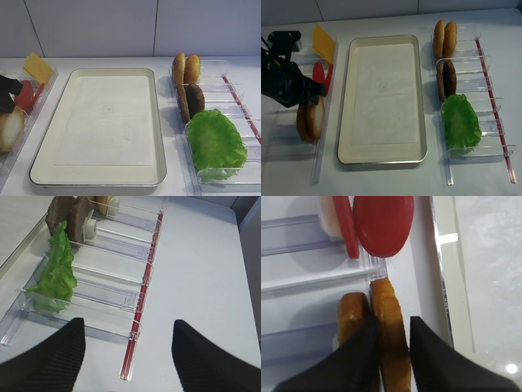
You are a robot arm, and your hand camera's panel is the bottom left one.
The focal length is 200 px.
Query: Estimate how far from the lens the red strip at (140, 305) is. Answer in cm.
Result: Roughly 33.2 cm.
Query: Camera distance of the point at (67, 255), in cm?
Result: Close to 28.7 cm.
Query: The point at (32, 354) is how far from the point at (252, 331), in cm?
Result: Approximately 36.1 cm.
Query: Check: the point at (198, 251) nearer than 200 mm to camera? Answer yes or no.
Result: No.
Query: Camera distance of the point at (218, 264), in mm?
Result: 424 mm.
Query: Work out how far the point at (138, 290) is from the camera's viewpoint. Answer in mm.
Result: Looks like 352 mm.
